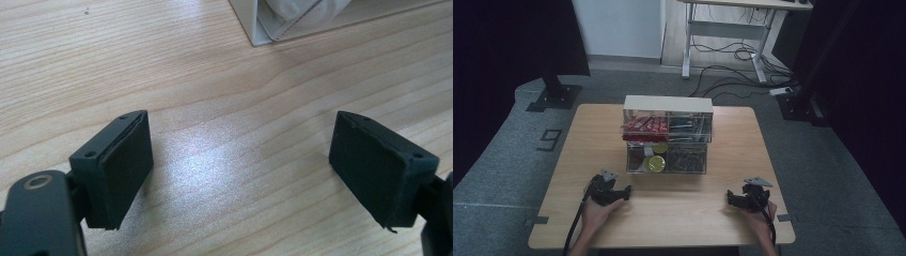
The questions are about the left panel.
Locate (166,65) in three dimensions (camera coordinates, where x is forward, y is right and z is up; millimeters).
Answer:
(125, -32, 34)

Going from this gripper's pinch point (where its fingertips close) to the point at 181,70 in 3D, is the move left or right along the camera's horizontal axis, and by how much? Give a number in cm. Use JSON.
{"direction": "left", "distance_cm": 3.4}

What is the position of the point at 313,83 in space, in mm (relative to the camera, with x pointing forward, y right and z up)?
(122, 46, 24)

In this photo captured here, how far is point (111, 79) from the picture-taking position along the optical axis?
12.0 centimetres

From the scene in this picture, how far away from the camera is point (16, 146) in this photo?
104 mm

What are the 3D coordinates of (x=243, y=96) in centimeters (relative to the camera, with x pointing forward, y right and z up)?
(11.8, 0.8, 1.6)

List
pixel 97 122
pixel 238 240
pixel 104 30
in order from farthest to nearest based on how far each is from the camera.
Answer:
pixel 104 30, pixel 97 122, pixel 238 240

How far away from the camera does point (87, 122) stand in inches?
4.33

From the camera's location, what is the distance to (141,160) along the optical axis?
0.079 m

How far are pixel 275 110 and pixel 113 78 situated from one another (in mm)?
85

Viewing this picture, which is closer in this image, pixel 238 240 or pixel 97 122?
pixel 238 240

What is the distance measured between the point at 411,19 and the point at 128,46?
175 mm

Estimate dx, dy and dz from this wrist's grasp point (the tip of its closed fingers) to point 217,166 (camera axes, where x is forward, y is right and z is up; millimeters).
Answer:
(-10, -14, -15)

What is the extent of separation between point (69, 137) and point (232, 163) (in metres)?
0.076

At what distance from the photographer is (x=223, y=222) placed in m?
0.092

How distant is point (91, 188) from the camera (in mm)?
59

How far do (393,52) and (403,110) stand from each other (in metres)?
0.039

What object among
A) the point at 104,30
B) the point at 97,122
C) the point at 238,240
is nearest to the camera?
the point at 238,240

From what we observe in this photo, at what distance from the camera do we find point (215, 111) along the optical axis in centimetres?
11.4

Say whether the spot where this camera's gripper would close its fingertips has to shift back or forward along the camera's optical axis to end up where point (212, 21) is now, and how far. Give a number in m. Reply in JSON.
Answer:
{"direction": "forward", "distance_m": 0.028}

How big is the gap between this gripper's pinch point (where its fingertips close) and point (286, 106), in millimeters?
24

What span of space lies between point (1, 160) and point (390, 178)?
149 millimetres

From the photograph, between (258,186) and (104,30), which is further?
(104,30)

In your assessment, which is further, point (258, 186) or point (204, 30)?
point (204, 30)

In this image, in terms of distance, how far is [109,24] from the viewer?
0.449ft

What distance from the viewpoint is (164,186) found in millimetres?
98
